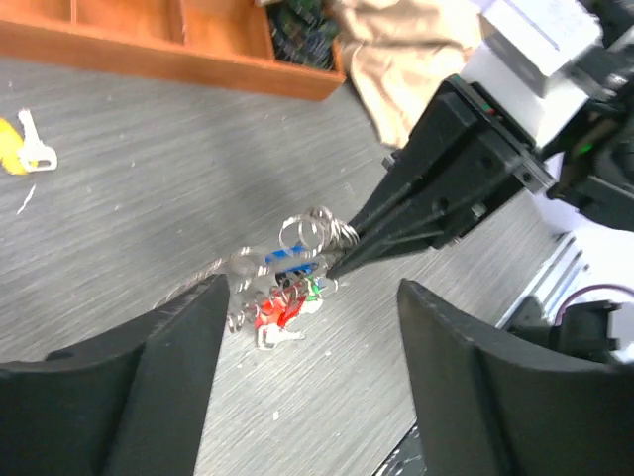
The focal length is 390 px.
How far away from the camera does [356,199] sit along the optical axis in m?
0.466

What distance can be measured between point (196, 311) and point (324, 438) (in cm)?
31.8

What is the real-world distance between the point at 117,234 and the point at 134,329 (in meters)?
0.261

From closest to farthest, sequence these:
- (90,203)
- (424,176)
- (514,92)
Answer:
1. (514,92)
2. (424,176)
3. (90,203)

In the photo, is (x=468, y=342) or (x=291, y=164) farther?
(x=291, y=164)

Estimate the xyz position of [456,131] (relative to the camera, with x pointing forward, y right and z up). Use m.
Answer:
(0.200, 0.072, 0.056)

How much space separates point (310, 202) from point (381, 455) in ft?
0.911

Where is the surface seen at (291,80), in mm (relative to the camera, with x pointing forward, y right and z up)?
(412, -27, 170)

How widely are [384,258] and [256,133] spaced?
0.226 meters

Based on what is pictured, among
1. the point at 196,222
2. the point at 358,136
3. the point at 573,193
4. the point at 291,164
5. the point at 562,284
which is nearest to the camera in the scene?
the point at 573,193

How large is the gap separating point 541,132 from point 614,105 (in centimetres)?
7.5

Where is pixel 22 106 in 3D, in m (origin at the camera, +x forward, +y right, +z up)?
(0.303, -0.233, 0.106)

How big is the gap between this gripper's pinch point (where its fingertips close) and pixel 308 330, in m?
0.253

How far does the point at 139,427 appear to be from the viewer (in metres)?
0.075

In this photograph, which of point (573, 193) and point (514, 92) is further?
point (573, 193)

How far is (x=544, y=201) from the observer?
2.408 ft

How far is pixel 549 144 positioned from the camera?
0.245m

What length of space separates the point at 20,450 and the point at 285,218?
36.2 centimetres

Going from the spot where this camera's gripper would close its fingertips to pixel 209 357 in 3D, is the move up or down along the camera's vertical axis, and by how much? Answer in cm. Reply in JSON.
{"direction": "down", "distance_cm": 2.0}

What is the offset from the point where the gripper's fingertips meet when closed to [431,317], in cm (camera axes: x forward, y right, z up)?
(-4.5, 3.3, -0.4)

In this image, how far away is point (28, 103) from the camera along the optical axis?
0.306m

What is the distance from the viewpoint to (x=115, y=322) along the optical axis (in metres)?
0.303

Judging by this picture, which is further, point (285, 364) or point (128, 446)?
point (285, 364)

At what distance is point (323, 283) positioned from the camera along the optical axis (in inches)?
16.26

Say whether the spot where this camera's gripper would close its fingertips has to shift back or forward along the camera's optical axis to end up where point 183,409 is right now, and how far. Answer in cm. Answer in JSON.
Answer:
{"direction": "back", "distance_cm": 5.1}

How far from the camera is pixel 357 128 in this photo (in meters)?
0.495

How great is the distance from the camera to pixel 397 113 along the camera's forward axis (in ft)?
1.667
